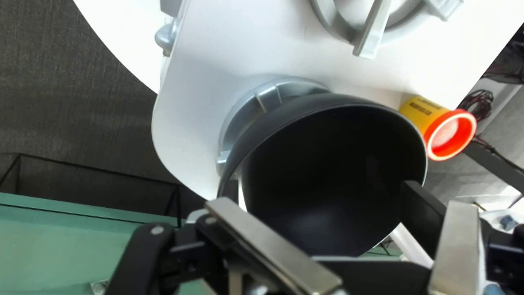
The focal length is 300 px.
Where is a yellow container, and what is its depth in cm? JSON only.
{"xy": [446, 126], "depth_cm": 29.8}
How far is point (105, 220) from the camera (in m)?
1.29
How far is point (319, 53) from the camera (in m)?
0.26
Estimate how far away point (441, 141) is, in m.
0.31
